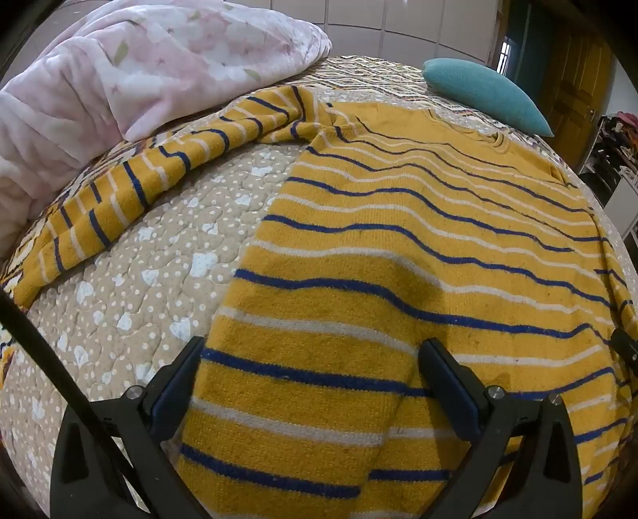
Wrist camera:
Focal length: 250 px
Along the camera's viewing axis, the yellow sweater at pixel (x=399, y=256) is 4.5 in out.
Between the spot at (x=378, y=316) and the spot at (x=318, y=436), the one that lies farther from the camera is the spot at (x=378, y=316).
Comparing the spot at (x=463, y=141) with the spot at (x=381, y=401), the object at greater depth is the spot at (x=463, y=141).
The front-to-back separation from the spot at (x=178, y=379) back to the spot at (x=195, y=100) is 7.9 in.
The spot at (x=471, y=106) lies at roughly 18.2 in from the camera.
